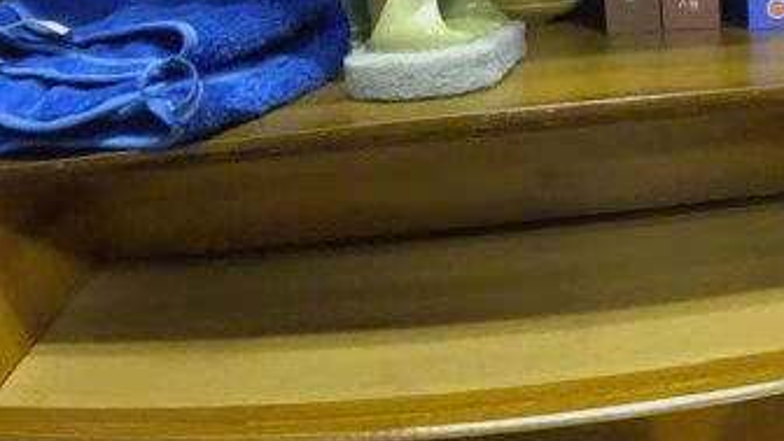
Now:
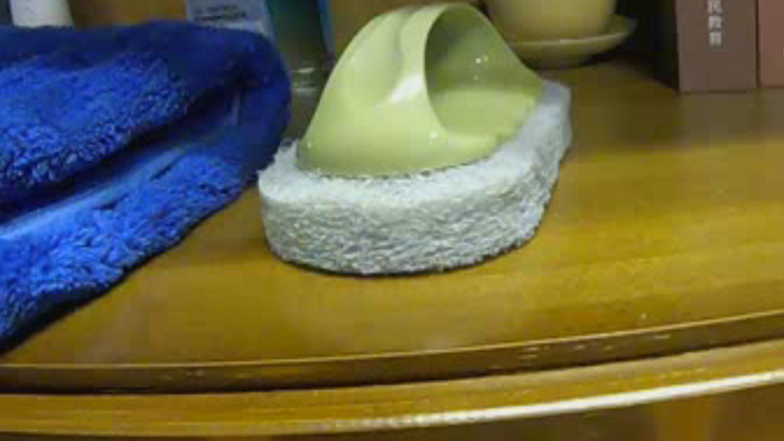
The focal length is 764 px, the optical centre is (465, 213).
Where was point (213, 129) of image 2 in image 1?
[305, 48]
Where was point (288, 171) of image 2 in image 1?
[361, 52]
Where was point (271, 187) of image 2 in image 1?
[352, 60]
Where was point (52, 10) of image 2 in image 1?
out of view
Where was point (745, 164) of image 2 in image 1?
[626, 60]
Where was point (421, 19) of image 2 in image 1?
out of view
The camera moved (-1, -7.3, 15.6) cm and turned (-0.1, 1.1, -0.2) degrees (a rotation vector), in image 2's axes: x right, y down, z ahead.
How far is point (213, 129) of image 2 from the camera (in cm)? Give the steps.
Same point in image 1: (305, 48)
Lens distortion: too large to triangulate
Depth by eye ≈ 24.1 cm
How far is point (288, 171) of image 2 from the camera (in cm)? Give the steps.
Same point in image 1: (361, 52)
Lens distortion: too large to triangulate
Depth by eye ≈ 18.8 cm
